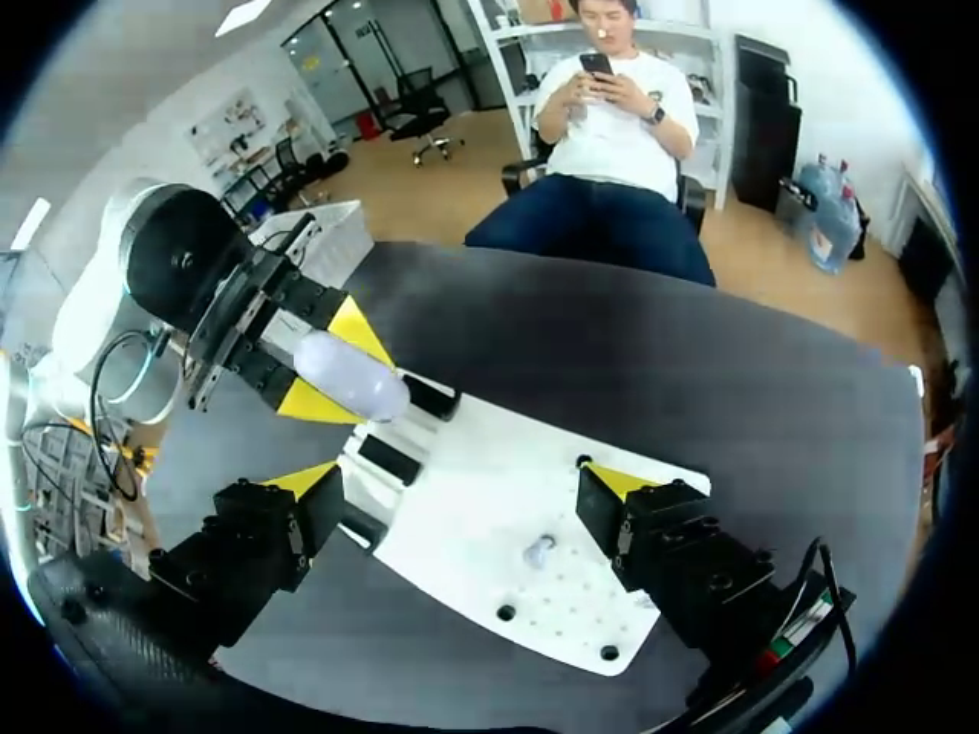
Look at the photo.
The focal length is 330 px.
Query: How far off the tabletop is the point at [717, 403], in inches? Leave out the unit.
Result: 0.0
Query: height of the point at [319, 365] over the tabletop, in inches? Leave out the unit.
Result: 6.3
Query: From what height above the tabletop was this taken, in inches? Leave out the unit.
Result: 9.5
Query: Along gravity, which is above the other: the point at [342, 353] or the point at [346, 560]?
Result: point at [342, 353]
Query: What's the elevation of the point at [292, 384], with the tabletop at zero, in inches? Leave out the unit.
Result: 6.1
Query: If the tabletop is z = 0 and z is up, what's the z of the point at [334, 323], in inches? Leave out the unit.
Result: 6.1
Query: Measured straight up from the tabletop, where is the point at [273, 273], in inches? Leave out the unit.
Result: 7.0
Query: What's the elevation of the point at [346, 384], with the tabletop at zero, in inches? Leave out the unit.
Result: 5.9
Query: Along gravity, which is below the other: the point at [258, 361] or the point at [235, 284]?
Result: point at [258, 361]
